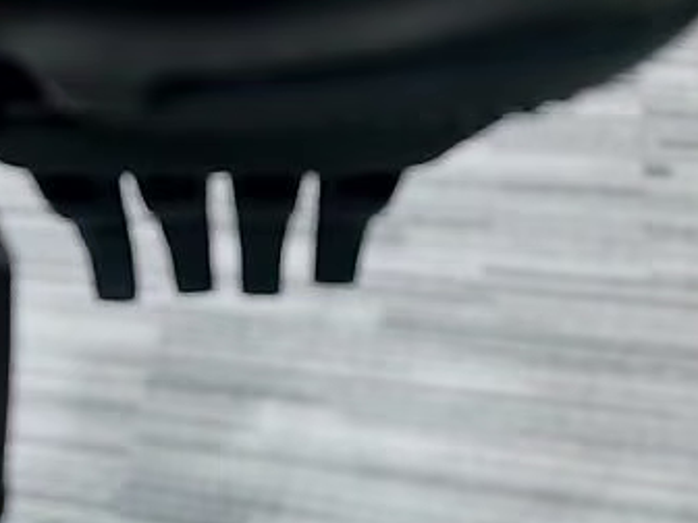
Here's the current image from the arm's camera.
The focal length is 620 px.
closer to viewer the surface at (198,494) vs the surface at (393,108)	surface at (393,108)
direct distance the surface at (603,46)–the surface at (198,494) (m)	0.593
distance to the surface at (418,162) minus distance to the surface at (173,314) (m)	-0.561
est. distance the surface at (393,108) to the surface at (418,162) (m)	0.016
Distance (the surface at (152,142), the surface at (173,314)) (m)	0.603
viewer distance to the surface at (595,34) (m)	0.071
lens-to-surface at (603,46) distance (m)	0.072
